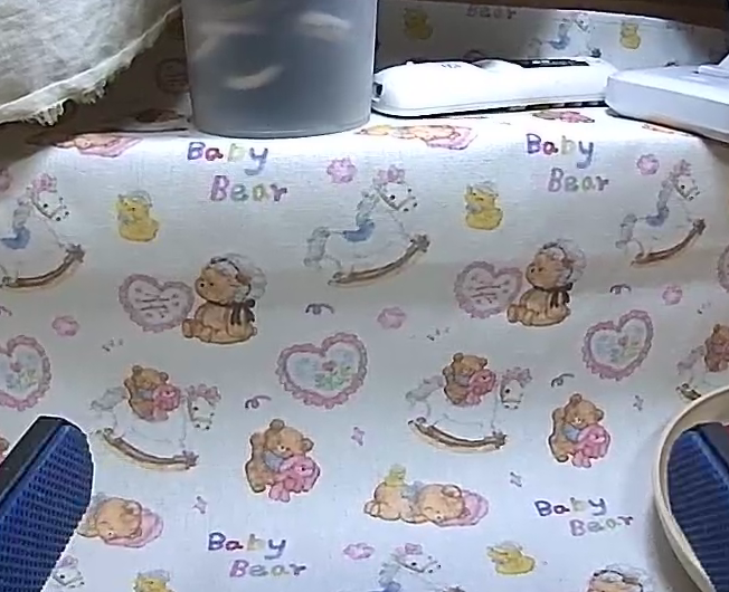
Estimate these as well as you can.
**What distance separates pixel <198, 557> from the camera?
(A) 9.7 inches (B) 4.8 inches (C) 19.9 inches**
(A) 9.7 inches

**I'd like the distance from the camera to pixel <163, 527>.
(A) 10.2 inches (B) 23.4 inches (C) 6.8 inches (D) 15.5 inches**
(A) 10.2 inches

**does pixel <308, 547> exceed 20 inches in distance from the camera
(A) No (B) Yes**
(A) No

